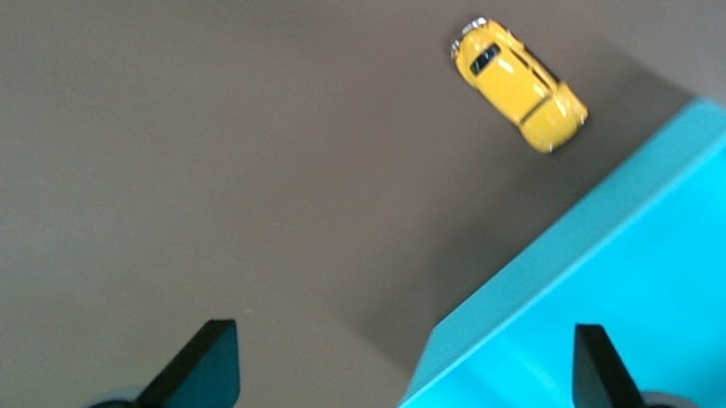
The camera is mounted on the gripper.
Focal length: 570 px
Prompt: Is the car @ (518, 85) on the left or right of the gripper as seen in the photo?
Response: right

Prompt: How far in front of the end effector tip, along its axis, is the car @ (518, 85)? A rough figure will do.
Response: ~10 in

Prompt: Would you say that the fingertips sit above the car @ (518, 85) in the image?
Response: no

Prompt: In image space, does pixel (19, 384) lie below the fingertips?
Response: yes

